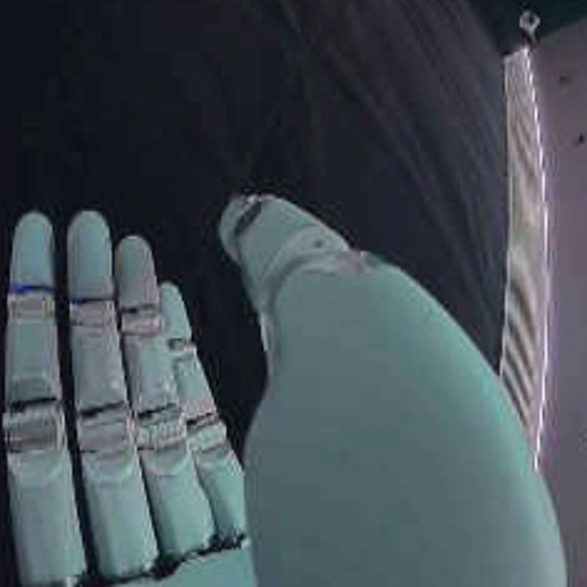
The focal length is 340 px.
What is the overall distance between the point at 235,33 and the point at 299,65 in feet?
0.596

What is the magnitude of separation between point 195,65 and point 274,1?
32.1cm

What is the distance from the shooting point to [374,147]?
3.058ft

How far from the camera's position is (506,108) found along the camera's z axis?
181.5 centimetres

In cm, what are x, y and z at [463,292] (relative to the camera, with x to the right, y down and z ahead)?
(62.7, -1.6, 115.5)

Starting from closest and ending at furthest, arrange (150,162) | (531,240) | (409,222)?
(150,162)
(409,222)
(531,240)

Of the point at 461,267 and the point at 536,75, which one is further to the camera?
the point at 536,75

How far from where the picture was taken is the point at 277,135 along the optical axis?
0.740 m

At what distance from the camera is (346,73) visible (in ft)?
2.976

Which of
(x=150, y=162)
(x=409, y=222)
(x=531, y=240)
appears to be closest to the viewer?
(x=150, y=162)

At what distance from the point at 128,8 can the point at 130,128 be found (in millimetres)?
227

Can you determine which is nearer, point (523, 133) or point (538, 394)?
point (538, 394)

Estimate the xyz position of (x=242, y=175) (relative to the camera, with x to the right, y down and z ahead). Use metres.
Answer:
(-0.103, -0.197, 0.680)

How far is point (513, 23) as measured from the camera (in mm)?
1903

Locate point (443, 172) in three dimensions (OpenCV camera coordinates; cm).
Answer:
(55.2, -36.6, 115.7)

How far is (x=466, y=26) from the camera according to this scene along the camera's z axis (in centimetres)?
162.4

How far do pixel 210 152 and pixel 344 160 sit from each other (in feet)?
1.211

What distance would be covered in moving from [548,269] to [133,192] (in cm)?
170.9

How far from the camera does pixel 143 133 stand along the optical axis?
560 millimetres

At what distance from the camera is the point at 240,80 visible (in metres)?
0.696

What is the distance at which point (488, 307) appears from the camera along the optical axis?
128.2 centimetres

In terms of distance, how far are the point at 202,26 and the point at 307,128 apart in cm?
30.9

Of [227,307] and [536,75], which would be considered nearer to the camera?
[227,307]
